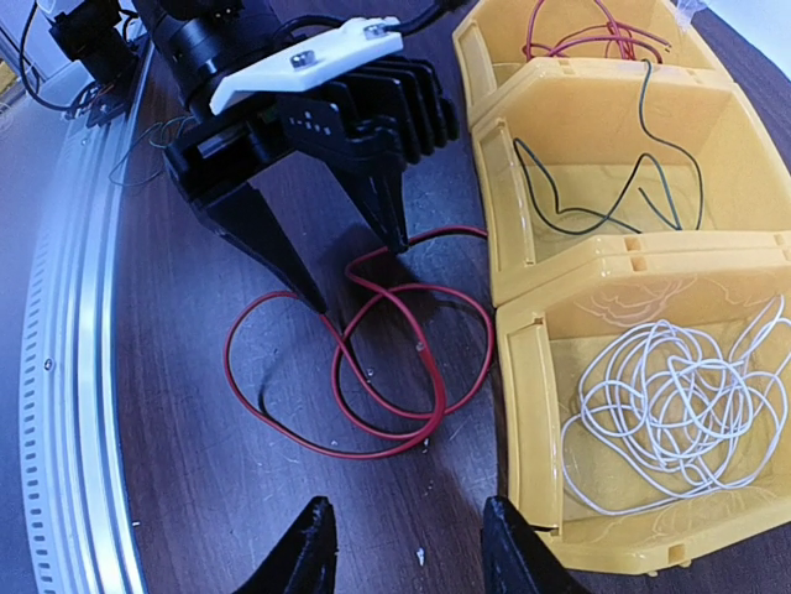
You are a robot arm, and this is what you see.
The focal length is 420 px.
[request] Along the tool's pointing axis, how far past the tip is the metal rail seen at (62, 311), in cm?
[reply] 18.9 cm.
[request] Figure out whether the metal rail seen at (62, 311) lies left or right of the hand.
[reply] Left.
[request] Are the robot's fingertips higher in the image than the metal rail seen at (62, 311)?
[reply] No.
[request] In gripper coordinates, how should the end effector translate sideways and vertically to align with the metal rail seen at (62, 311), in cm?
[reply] Left 29.8 cm, then down 4.0 cm.
